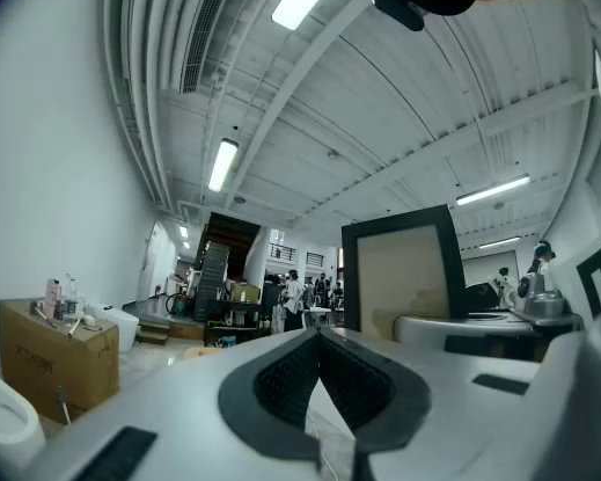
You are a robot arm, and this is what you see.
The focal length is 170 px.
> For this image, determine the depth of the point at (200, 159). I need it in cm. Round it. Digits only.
239
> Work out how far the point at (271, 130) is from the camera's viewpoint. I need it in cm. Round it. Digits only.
186
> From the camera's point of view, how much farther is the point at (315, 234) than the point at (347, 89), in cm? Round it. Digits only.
340
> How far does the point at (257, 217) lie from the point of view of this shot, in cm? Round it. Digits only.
406
